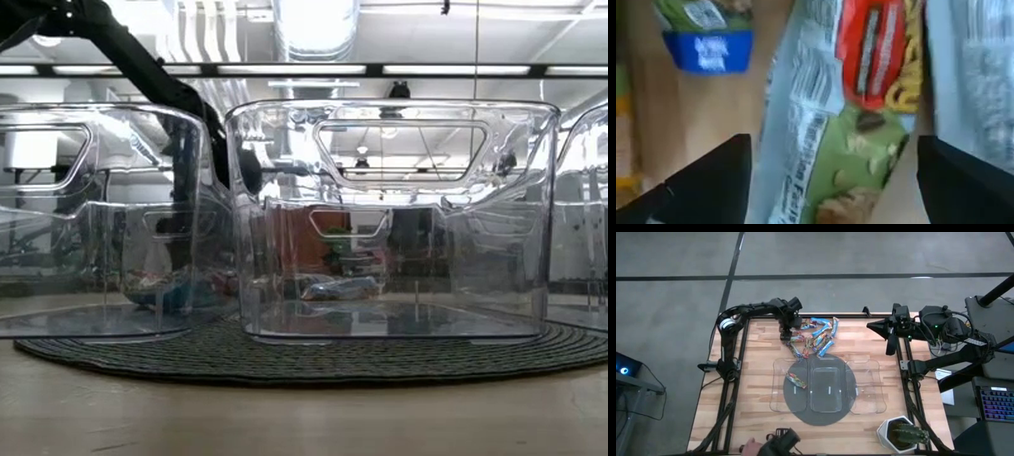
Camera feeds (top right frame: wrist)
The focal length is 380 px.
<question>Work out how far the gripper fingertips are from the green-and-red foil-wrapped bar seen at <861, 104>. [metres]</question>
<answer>0.022 metres</answer>
